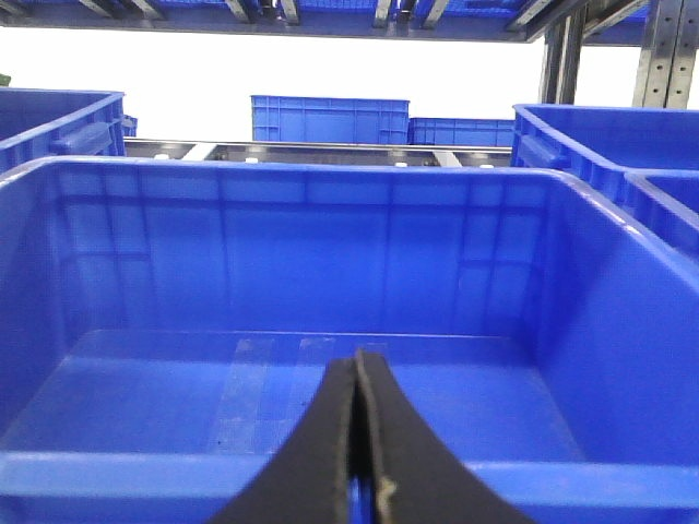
The surface at (295, 179) is less than 95 cm from camera, true? Answer: Yes
In terms of distance to the camera, which is greater: the surface at (659, 409) or the surface at (423, 431)? Use a full sentence. Answer: Between the surface at (659, 409) and the surface at (423, 431), the greater distance from the camera belongs to the surface at (659, 409).
What's nearer the camera in this picture, the surface at (143, 397) or the surface at (445, 319)? Use a full sentence. Answer: For the surface at (143, 397) versus the surface at (445, 319), closer to the camera is the surface at (143, 397).
I want the one farther from the camera, the surface at (218, 200) or the surface at (636, 393). Use a full sentence. Answer: Between the surface at (218, 200) and the surface at (636, 393), the object deeper in the scene is the surface at (218, 200).
Give an estimate of the distance between the surface at (659, 409) and the surface at (423, 431). I need it in centimeters. Use a full sentence. Answer: The 3D distance between the surface at (659, 409) and the surface at (423, 431) comes to 25.1 cm.
